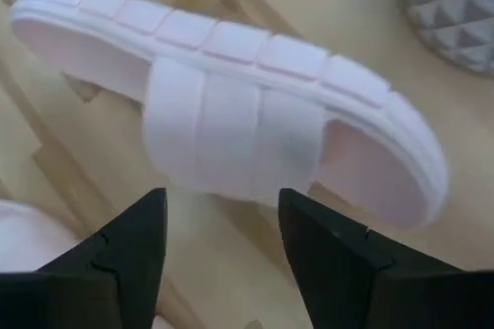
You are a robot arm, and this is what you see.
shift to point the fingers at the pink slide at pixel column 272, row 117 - right 2 cm, up 2 cm
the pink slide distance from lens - 12 cm
